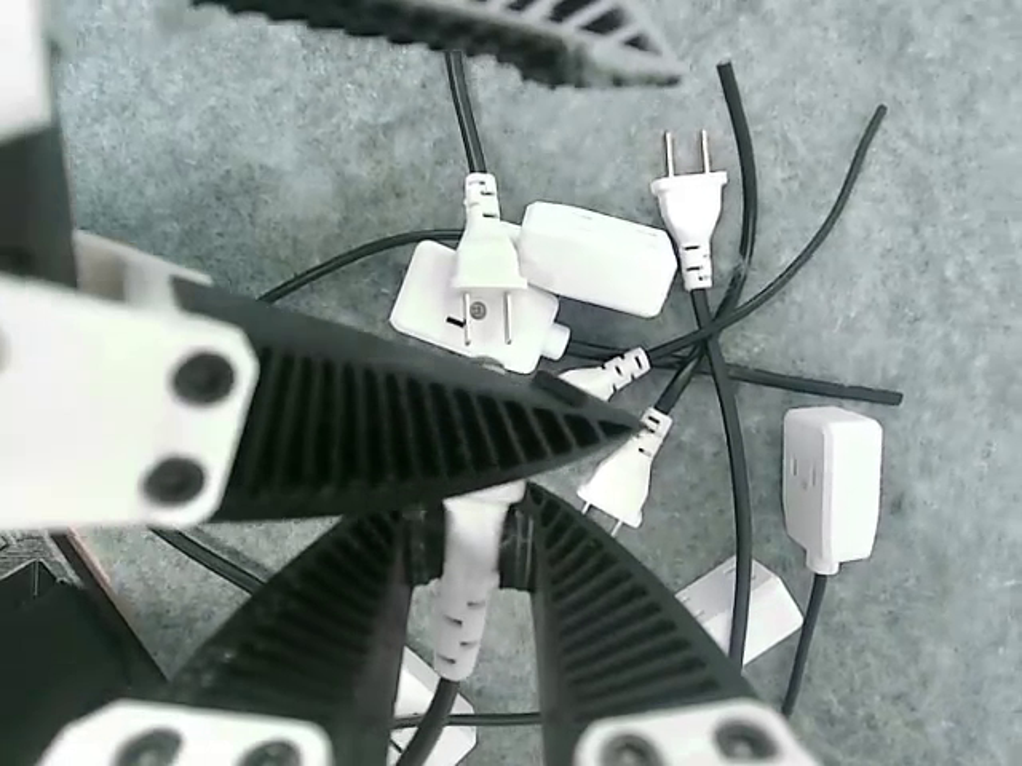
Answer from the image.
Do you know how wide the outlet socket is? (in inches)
1.3

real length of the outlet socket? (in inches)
2.3

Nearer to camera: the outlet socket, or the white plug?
white plug

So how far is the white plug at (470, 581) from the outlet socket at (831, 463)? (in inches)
6.0

